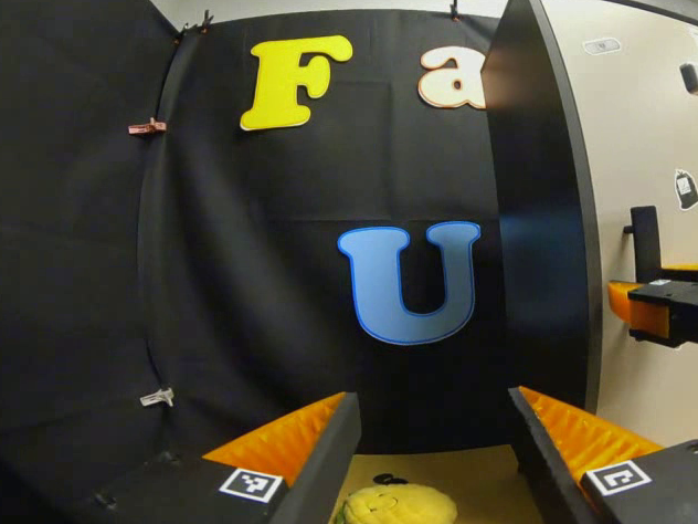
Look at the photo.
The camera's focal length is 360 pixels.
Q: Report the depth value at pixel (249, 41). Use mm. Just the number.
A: 789
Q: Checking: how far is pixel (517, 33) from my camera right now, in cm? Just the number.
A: 34.9
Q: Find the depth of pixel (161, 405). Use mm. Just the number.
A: 778
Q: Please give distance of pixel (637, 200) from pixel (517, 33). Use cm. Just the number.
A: 31.3
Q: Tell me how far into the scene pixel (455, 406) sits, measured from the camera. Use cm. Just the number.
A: 76.5
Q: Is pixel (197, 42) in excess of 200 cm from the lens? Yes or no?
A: No
